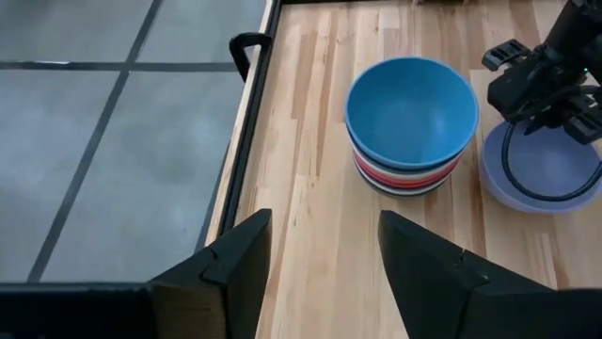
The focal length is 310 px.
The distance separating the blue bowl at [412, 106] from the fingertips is 35.6 centimetres.
